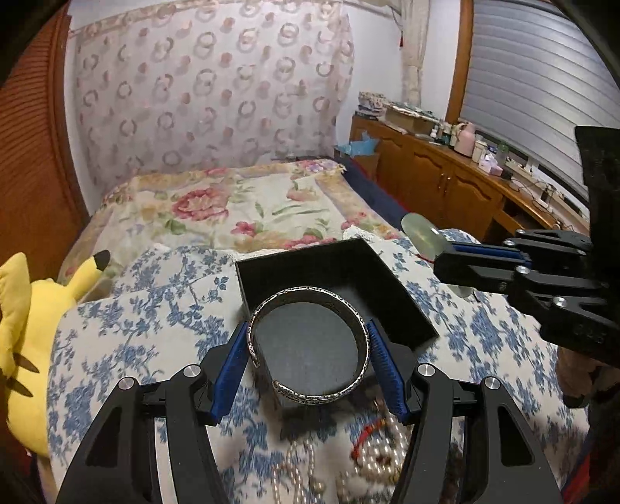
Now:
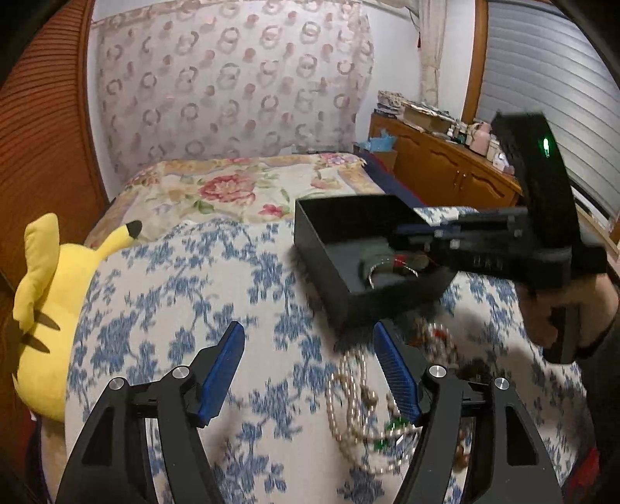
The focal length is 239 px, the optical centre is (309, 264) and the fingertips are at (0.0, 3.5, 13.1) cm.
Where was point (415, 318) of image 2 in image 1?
[375, 398]
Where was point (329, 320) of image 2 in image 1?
[275, 404]
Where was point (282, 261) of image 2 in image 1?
[228, 328]
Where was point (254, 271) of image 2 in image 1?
[198, 342]
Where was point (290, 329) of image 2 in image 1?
[235, 414]
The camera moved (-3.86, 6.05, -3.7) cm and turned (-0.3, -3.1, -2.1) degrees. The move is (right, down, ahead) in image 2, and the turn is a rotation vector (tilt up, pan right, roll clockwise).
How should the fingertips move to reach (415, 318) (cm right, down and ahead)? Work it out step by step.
In image 1: (375, 398)
Lens distortion: too large to triangulate
Depth by eye ≈ 20.0 cm
Right of the camera ≈ 9.7 cm
Down from the camera ≈ 5.0 cm
From the fingertips = (right, down, depth) − fingertips = (9.7, 5.0, 20.0) − (0.0, 3.5, 13.1) = (9.7, 1.5, 6.9) cm
If I closed now, would that point be between the fingertips? no
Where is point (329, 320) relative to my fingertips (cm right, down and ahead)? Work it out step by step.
In image 1: (275, 404)
Lens distortion: too large to triangulate
Depth by eye ≈ 20.3 cm
Right of the camera = (x − centre x) × depth / focal length = (329 − 309) × 20.3 / 239 = 1.7 cm
Down from the camera = (y − centre y) × depth / focal length = (320 − 264) × 20.3 / 239 = 4.8 cm
From the fingertips = (right, down, depth) − fingertips = (1.7, 4.8, 20.3) − (0.0, 3.5, 13.1) = (1.7, 1.3, 7.2) cm
If I closed now, would that point be between the fingertips? no
